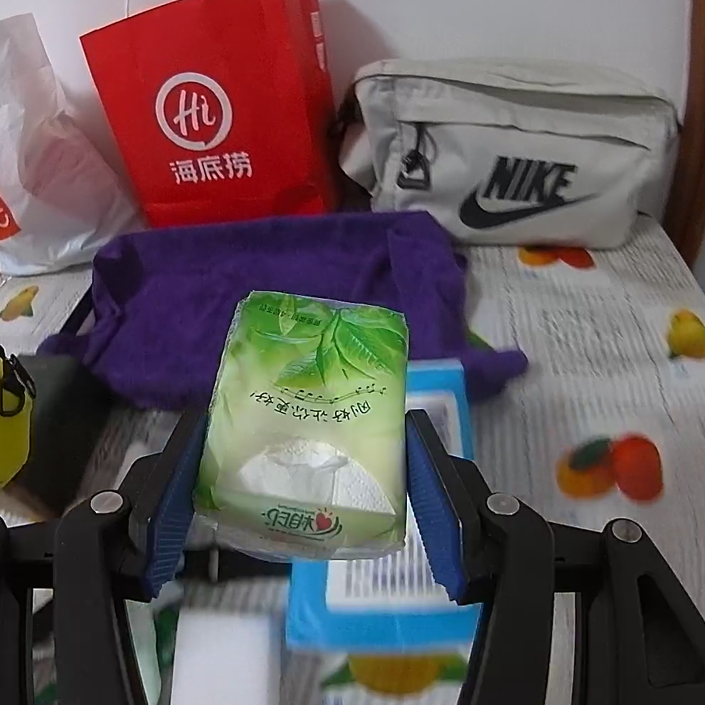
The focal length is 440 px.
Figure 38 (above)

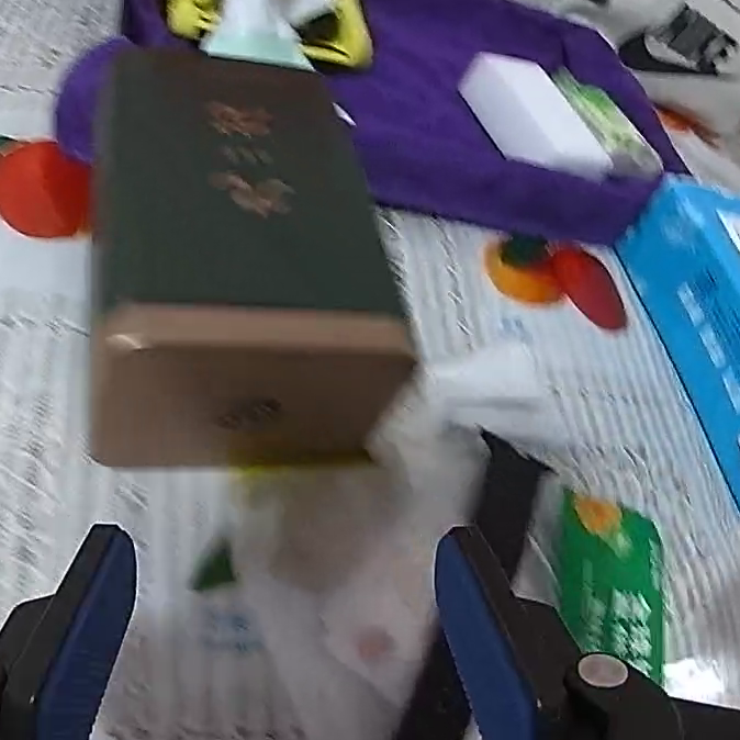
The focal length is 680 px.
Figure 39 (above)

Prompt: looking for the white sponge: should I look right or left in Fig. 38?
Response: left

